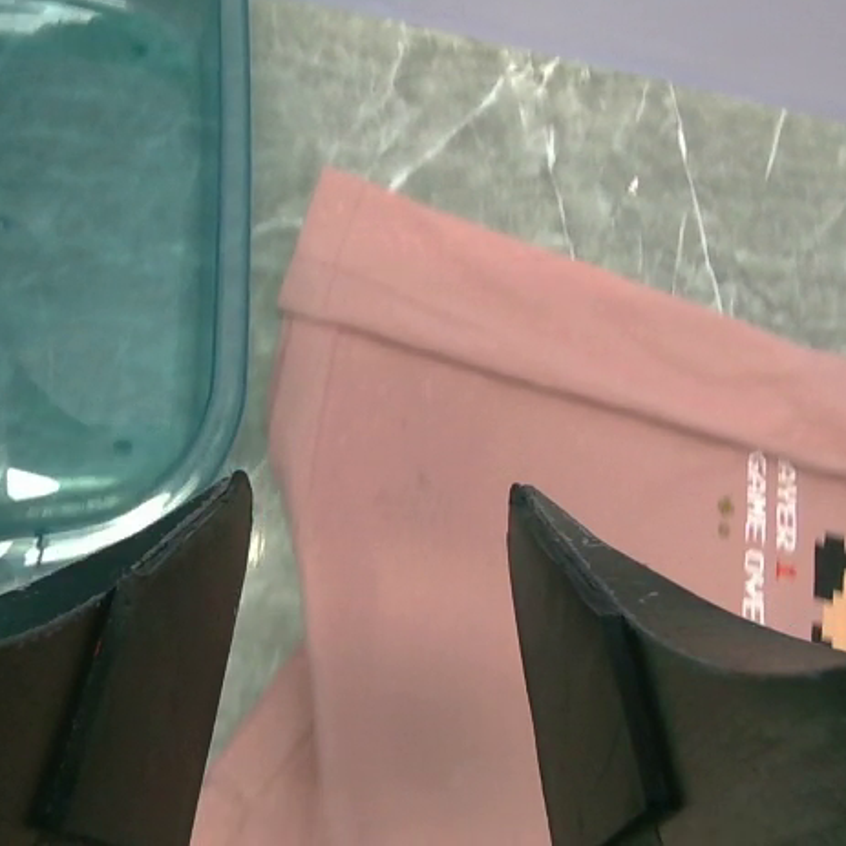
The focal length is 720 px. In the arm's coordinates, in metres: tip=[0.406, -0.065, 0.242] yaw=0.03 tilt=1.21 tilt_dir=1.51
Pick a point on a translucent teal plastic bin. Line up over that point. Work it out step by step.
Translucent teal plastic bin: at (37, 137)
Spot straight below the gripper: (290, 581)
Offset right in the image ≈ -0.154 m
Offset up in the image ≈ 0.230 m
Image right, in the arm's axes = (cos(yaw), sin(yaw)) = (cos(0.03), sin(0.03)) = (1.000, 0.030)
Image up, in the arm's axes = (-sin(yaw), cos(yaw)) = (-0.030, 1.000)
Move = offset right × image right + offset up × image up = -0.154 × (1.000, 0.030) + 0.230 × (-0.030, 1.000) = (-0.161, 0.225) m
New position = tip + move = (0.406, -0.065) + (-0.161, 0.225) = (0.245, 0.160) m
Length of the move = √((-0.161)² + 0.225²) = 0.277 m
Already lined up (within 0.02 m)? 0.277 ≥ 0.02, so no
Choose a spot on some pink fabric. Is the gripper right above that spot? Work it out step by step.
Pink fabric: at (459, 362)
Spot straight below the gripper: (290, 581)
Offset right in the image ≈ 0.087 m
Offset up in the image ≈ 0.123 m
Image right, in the arm's axes = (cos(yaw), sin(yaw)) = (cos(0.03), sin(0.03)) = (1.000, 0.030)
Image up, in the arm's axes = (-sin(yaw), cos(yaw)) = (-0.030, 1.000)
Move = offset right × image right + offset up × image up = 0.087 × (1.000, 0.030) + 0.123 × (-0.030, 1.000) = (0.083, 0.126) m
New position = tip + move = (0.406, -0.065) + (0.083, 0.126) = (0.489, 0.061) m
Length of the move = √(0.083² + 0.126²) = 0.151 m
Lined up (within 0.02 m)? 0.151 ≥ 0.02, so no
